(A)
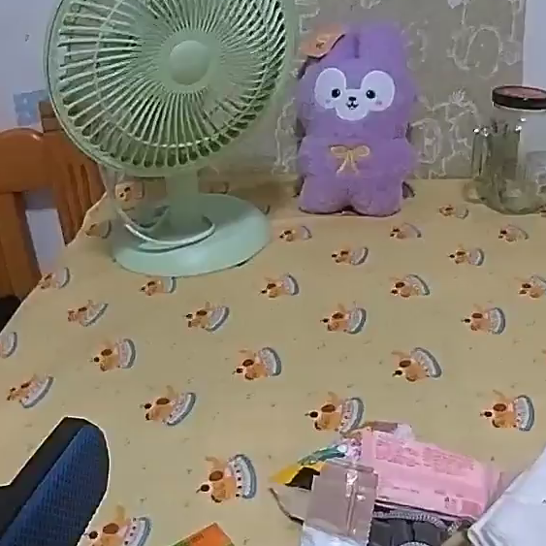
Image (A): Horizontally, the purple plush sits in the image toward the right.
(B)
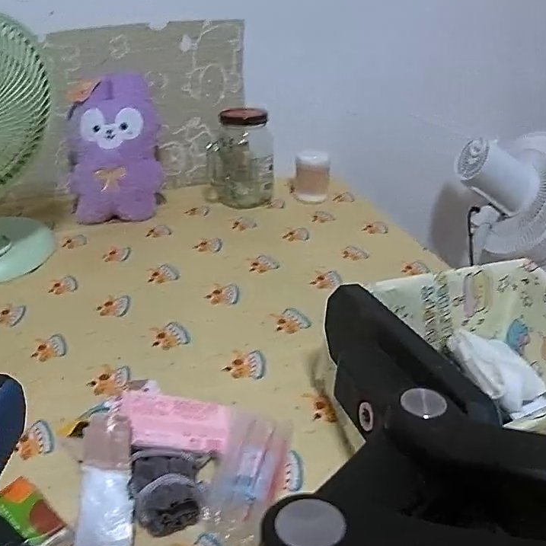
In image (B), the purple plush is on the left.
